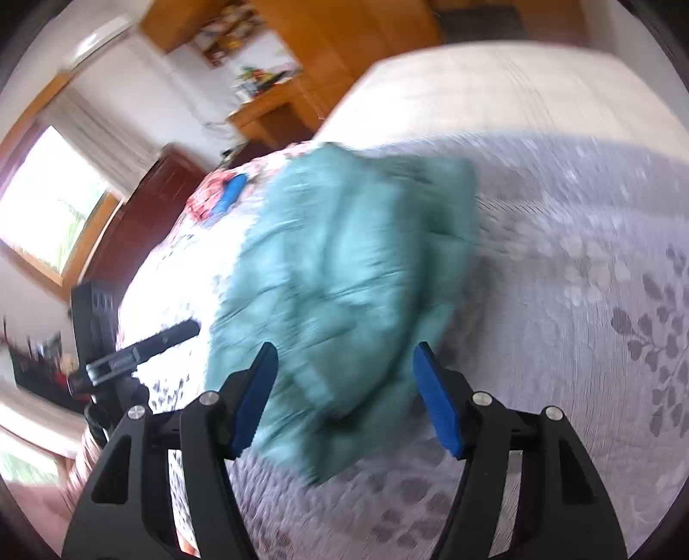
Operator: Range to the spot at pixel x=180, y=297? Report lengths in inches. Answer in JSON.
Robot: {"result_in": 17.7}
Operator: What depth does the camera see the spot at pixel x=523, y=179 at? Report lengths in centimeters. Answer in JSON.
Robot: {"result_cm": 19.7}
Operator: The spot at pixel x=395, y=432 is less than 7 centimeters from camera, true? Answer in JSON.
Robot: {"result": false}
